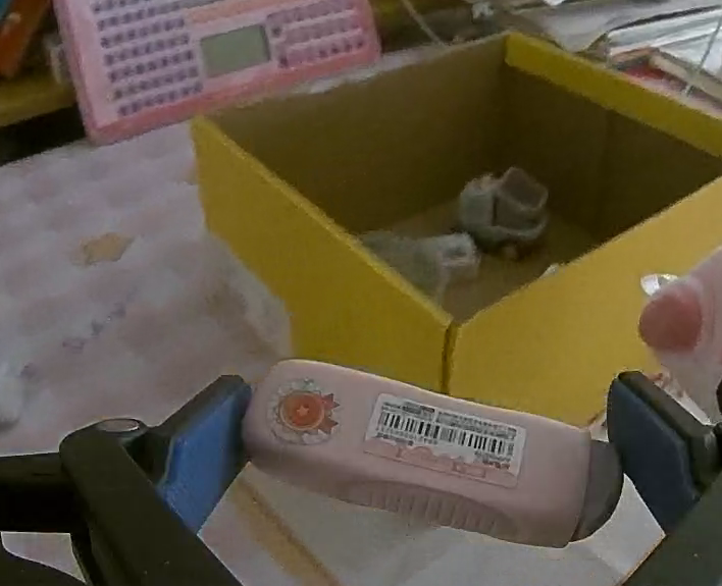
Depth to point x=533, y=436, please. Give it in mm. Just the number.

132

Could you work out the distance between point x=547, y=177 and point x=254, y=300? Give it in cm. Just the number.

23.3

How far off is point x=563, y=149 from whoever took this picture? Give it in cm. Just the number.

49.8

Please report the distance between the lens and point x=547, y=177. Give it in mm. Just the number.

523

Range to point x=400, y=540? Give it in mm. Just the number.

327

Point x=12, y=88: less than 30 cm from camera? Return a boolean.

False

